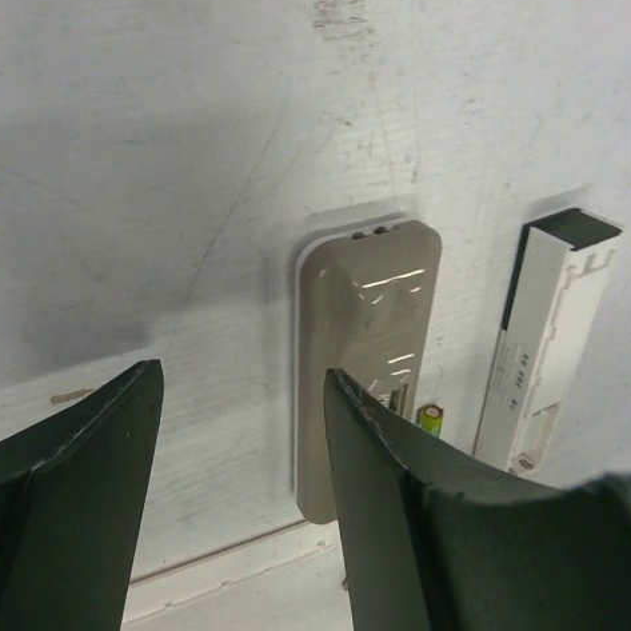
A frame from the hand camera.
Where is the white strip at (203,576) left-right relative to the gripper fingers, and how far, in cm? left 2.0 cm
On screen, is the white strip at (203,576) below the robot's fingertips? yes
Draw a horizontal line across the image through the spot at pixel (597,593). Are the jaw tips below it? no
